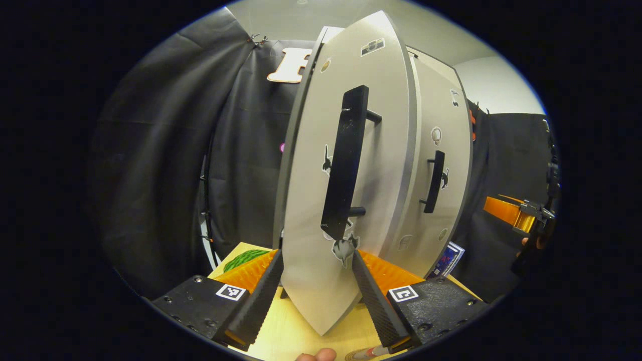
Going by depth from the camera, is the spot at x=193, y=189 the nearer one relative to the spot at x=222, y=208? Yes.
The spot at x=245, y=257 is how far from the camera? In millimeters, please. Approx. 488 millimetres.
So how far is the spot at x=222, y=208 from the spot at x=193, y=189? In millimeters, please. Approx. 195 millimetres.
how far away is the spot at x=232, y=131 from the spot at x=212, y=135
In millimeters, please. Approx. 99 millimetres.
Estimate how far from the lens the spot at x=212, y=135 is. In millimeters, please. Approx. 585 millimetres.
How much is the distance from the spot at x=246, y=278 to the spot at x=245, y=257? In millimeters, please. Approx. 525 millimetres.
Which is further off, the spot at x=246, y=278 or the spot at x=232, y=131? The spot at x=232, y=131.
